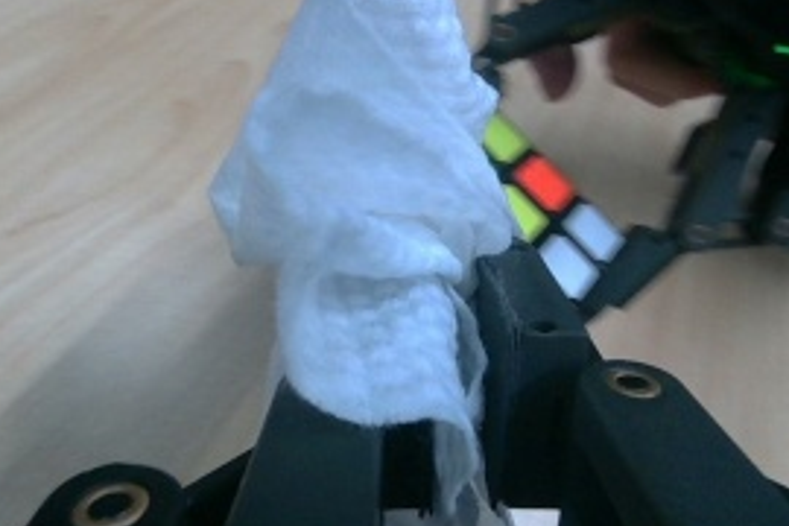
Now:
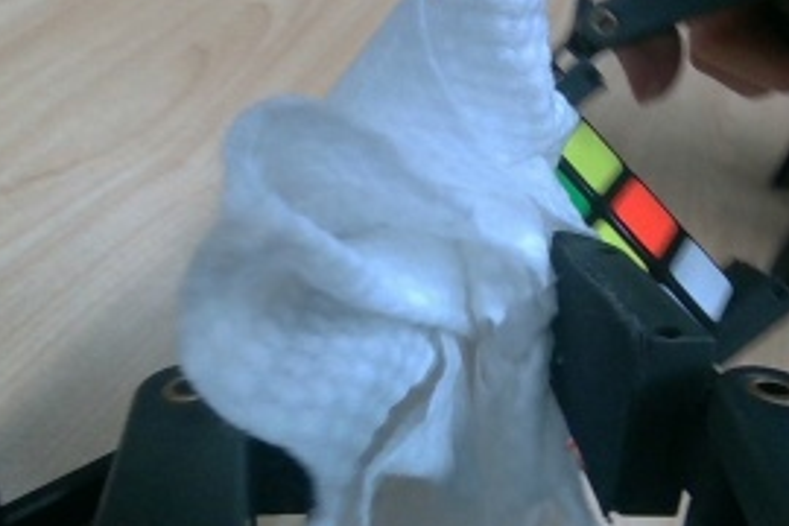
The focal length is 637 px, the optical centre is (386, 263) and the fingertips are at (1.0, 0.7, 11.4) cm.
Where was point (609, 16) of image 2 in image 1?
[511, 29]
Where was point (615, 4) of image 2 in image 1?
[514, 19]
